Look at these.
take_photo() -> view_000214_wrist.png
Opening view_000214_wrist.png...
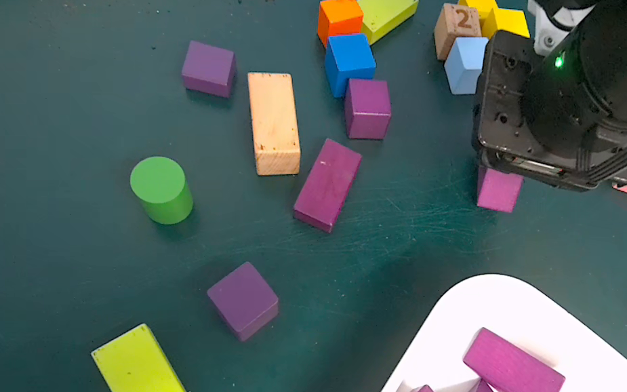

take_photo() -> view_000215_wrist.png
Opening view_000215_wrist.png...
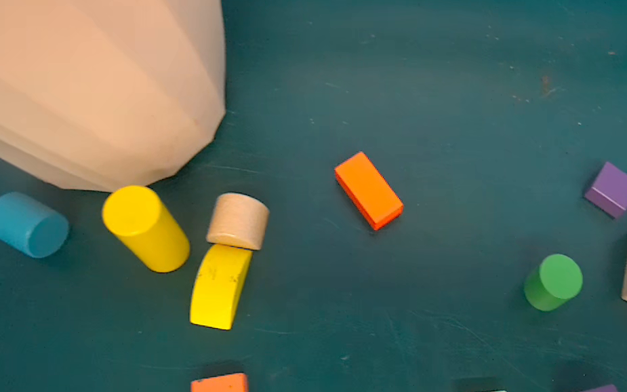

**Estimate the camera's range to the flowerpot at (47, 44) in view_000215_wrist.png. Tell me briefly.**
The camera is 0.219 m from the flowerpot at (47, 44) in view_000215_wrist.png.

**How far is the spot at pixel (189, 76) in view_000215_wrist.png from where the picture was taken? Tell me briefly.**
Close to 0.285 m.

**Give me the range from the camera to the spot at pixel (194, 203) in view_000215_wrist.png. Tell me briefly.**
0.341 m or so.

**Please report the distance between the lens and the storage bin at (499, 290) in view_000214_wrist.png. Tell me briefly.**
It's about 0.253 m away.

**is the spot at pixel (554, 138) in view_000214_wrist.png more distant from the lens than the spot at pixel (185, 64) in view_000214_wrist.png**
no

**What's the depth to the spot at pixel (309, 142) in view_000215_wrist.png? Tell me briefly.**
Close to 0.357 m.

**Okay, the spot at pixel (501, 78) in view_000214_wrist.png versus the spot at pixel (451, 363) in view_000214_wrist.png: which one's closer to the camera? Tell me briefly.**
I'd say the spot at pixel (501, 78) in view_000214_wrist.png.

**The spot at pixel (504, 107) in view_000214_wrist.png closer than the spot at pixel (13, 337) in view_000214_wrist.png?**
yes

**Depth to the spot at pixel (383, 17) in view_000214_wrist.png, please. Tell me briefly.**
Looks like 0.382 m.

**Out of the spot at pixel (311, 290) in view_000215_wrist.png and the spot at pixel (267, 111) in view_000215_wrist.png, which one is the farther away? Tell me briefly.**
the spot at pixel (267, 111) in view_000215_wrist.png

